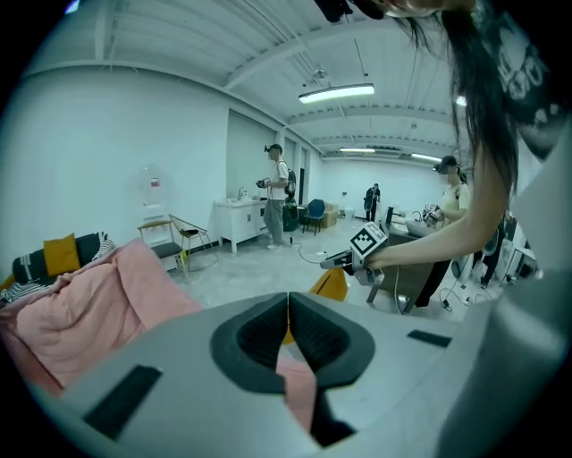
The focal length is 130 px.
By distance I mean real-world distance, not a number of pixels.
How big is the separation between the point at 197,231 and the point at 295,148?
3.797 metres

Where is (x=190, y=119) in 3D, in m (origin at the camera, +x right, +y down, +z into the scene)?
(-1.366, -1.548, 1.359)

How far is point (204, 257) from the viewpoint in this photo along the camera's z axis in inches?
72.32

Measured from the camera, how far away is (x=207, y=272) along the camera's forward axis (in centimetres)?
151.3

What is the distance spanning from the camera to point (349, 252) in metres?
0.355

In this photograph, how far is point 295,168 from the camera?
4137mm

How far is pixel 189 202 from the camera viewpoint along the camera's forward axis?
1.708 metres

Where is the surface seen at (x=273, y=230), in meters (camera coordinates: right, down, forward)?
(-0.225, 0.048, 2.246)

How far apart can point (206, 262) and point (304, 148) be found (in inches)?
180.37

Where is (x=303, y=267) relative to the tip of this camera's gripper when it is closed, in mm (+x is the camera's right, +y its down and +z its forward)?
(223, 496, 1659)

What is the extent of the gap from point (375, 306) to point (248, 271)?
149.0cm

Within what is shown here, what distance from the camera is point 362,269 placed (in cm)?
32.7

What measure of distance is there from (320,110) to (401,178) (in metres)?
3.633

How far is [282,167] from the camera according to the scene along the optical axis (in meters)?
1.861

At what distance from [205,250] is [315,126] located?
4038 mm

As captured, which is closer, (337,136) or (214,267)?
(214,267)

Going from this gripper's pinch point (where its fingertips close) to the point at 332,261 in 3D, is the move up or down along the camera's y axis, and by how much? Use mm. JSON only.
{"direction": "down", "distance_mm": 50}

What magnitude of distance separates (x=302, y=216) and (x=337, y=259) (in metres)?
3.042

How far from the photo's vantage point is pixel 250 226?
228.1 cm

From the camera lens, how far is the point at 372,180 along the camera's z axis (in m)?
4.269

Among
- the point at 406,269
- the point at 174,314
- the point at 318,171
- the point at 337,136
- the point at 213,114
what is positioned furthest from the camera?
the point at 318,171

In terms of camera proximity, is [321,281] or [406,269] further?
[406,269]

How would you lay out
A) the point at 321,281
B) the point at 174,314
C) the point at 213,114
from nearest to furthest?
1. the point at 174,314
2. the point at 321,281
3. the point at 213,114

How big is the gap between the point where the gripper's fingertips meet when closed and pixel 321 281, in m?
0.584

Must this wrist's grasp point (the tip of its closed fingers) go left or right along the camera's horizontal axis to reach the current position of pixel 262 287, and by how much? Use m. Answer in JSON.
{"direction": "left", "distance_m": 0.268}

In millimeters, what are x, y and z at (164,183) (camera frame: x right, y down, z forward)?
(-1585, -567, 1336)

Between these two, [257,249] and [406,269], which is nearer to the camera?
[406,269]
